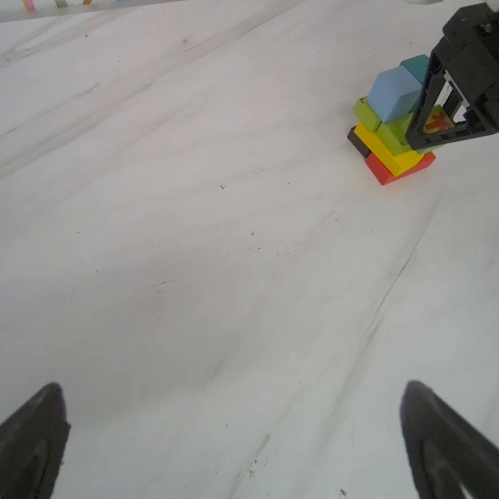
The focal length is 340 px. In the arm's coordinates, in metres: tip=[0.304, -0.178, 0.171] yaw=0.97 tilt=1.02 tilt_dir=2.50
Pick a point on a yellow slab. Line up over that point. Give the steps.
Yellow slab: pixel (400, 162)
Where the gripper would land: (213, 422)
Offset right in the image ~ 0.166 m
Offset up in the image ~ 0.193 m
Image right, in the arm's axes = (cos(yaw), sin(yaw)) = (cos(0.97), sin(0.97)) = (0.565, 0.825)
Image up, in the arm's axes = (-sin(yaw), cos(yaw)) = (-0.825, 0.565)
Move = offset right * image right + offset up * image up = 0.166 * (0.565, 0.825) + 0.193 * (-0.825, 0.565) = (-0.065, 0.246) m
Target = tip + move = (0.304, -0.178) + (-0.065, 0.246) = (0.239, 0.068) m
Length of the move = sqrt((-0.065)**2 + 0.246**2) = 0.254 m
Already lined up (within 0.02 m)? 0.254 >= 0.02, so no
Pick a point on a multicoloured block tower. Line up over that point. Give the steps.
Multicoloured block tower: pixel (383, 111)
Where the gripper would land: (213, 422)
Offset right in the image ~ 0.146 m
Offset up in the image ~ 0.225 m
Image right, in the arm's axes = (cos(yaw), sin(yaw)) = (cos(0.97), sin(0.97)) = (0.565, 0.825)
Image up, in the arm's axes = (-sin(yaw), cos(yaw)) = (-0.825, 0.565)
Move = offset right * image right + offset up * image up = 0.146 * (0.565, 0.825) + 0.225 * (-0.825, 0.565) = (-0.103, 0.248) m
Target = tip + move = (0.304, -0.178) + (-0.103, 0.248) = (0.201, 0.070) m
Length of the move = sqrt((-0.103)**2 + 0.248**2) = 0.269 m
Already lined up (within 0.02 m)? 0.269 >= 0.02, so no
